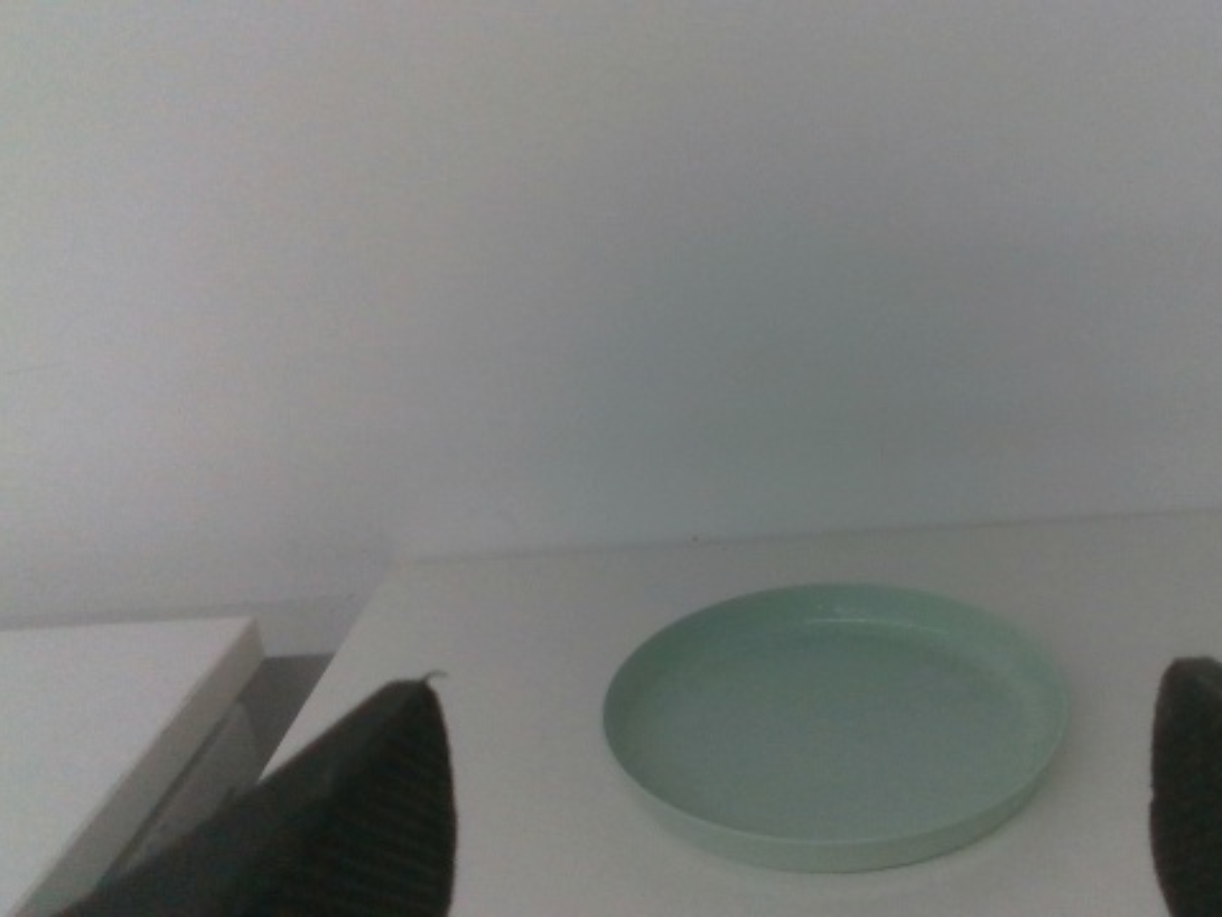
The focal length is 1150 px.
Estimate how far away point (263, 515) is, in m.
0.641
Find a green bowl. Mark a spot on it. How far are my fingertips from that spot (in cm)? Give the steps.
Where the fingertips would meet: pixel (814, 741), depth ~ 11.9 cm
Green bowl: pixel (838, 722), depth ~ 47.3 cm
Ahead = object depth - fingertip depth = 47.3 - 11.9 = 35.4 cm
Right of the fingertips ~ 2.1 cm
Down from the fingertips ~ 7.7 cm
Straight-line distance = sqrt(ahead**2 + right**2 + down**2) = sqrt(35.4**2 + 2.1**2 + 7.7**2) = 36.3 cm
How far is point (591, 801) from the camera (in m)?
0.435
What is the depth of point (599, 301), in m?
0.601
